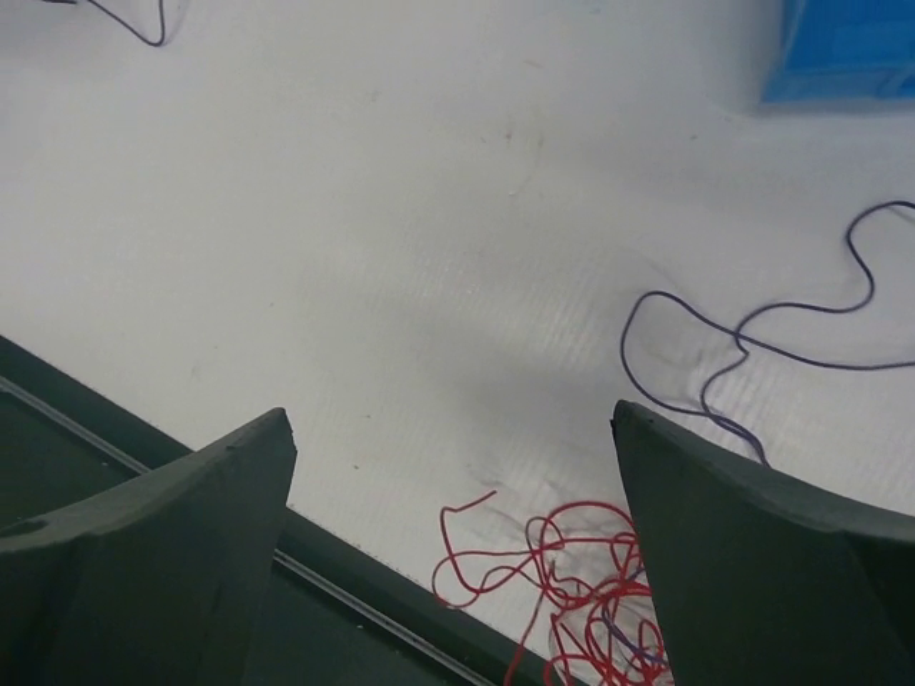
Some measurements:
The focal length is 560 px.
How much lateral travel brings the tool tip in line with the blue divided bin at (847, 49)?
Right: 13.4 cm.
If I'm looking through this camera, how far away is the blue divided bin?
Roughly 18.9 cm.
